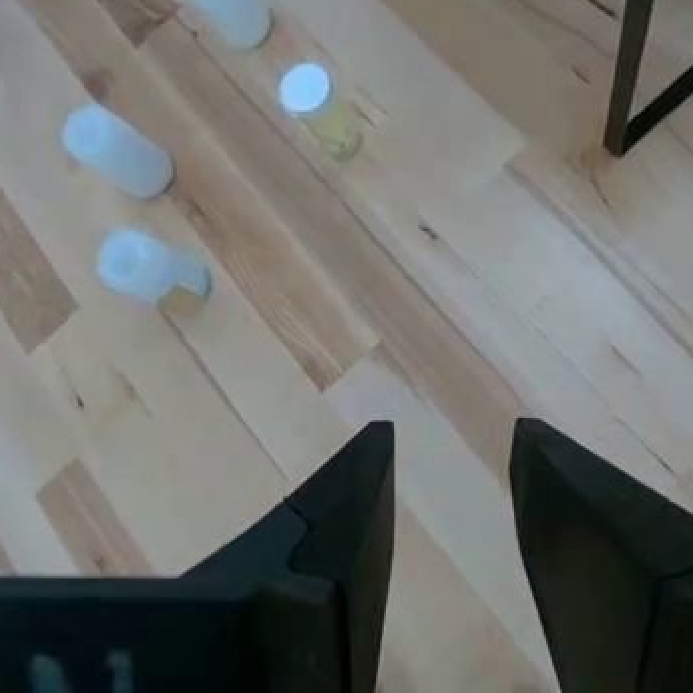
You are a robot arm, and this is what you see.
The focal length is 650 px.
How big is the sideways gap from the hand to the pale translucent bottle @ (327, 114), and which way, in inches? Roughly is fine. 2 inches to the left
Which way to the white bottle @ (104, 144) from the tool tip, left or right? left
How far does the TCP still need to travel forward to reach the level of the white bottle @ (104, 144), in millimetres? 265 millimetres
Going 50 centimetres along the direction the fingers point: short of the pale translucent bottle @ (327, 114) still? no
